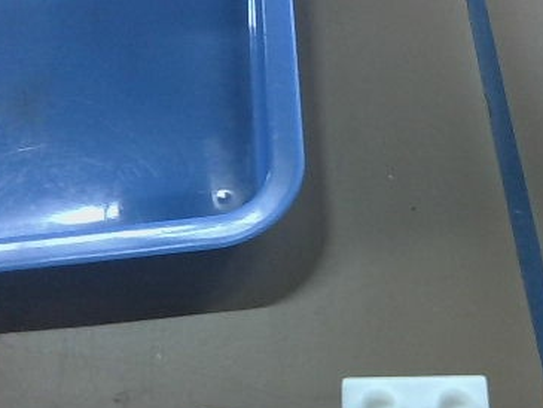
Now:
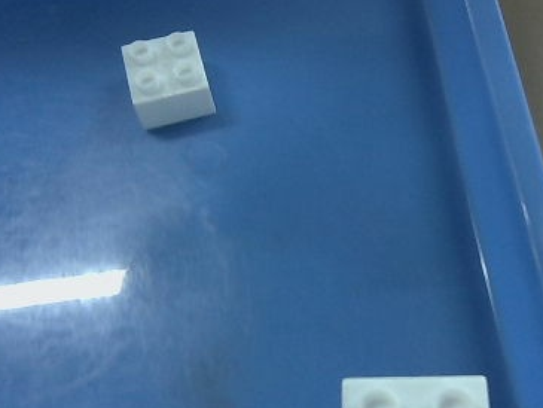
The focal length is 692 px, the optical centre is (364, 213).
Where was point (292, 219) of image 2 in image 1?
[109, 1]
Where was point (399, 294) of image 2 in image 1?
[181, 48]
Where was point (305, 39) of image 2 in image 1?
out of view
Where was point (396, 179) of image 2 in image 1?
out of view
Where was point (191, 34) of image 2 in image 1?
out of view
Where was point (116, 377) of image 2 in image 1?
out of view
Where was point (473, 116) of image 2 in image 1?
out of view
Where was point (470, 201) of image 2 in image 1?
out of view
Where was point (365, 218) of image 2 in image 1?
out of view
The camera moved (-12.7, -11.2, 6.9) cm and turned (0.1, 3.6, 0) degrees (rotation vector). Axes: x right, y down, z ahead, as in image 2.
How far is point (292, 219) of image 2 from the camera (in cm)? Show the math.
Match in image 1: (109, 1)
Lens distortion: small
With the camera's turn undone = (109, 1) rotated by (-0.1, -3.6, 0) degrees = (59, -3)
Disparity in x = 59 − 292 = -233 px
Pixels from centre = 59 − 364 = -305 px
Depth = (focal length × move right − pixels from centre × move ahead) ÷ disparity = (692 × (-12.7) − (-305) × 6.9) ÷ (-233) = (-8788.4 − (-2104.5)) ÷ (-233) = -6683.9 ÷ (-233) = 28.7 cm
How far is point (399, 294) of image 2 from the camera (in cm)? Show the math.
Match in image 1: (181, 48)
Lens distortion: small
With the camera's turn undone = (181, 48) rotated by (-0.1, -3.6, 0) degrees = (134, 46)
Disparity in x = 134 − 399 = -265 px
Pixels from centre = 134 − 364 = -230 px
Depth = (focal length × move right − pixels from centre × move ahead) ÷ disparity = (692 × (-12.7) − (-230) × 6.9) ÷ (-265) = (-8788.4 − (-1587)) ÷ (-265) = -7201.4 ÷ (-265) = 27.2 cm
